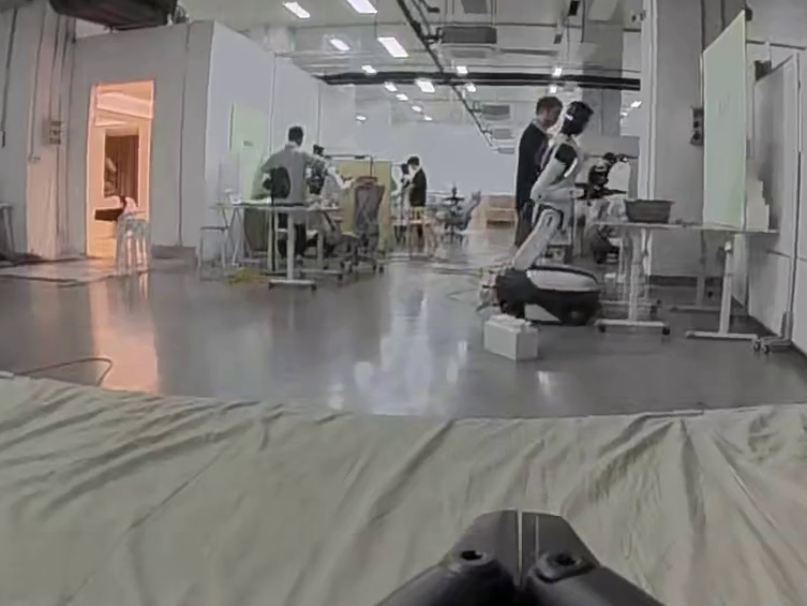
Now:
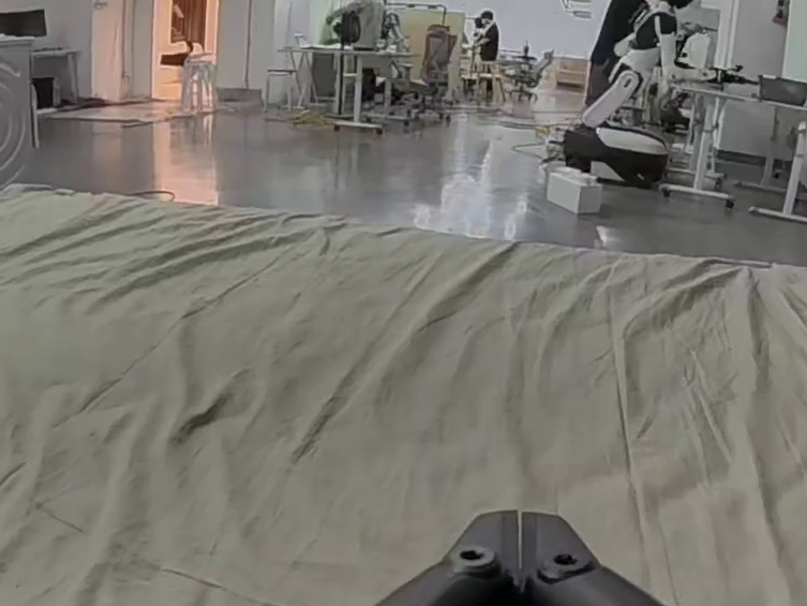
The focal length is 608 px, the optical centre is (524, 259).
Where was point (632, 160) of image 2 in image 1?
[565, 299]
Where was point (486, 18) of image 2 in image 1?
[412, 164]
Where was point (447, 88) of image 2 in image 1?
[378, 238]
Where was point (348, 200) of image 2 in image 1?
[288, 360]
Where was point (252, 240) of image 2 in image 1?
[192, 436]
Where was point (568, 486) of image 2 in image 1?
out of view
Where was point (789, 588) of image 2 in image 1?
out of view
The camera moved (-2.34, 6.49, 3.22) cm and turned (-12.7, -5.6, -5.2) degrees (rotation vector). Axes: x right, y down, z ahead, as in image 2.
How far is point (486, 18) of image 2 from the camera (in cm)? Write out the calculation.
Same point in image 1: (412, 164)
Lens distortion: too large to triangulate
Estimated depth ≈ 677.6 cm
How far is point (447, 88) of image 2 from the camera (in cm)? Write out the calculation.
Same point in image 1: (378, 238)
Lens distortion: small
Without the rotation = (378, 238) rotated by (12.7, 5.6, 5.2) degrees = (445, 91)
Shift in y = 91 − 88 = 3 px, too small to triangulate
Estimated depth ≈ 644.9 cm
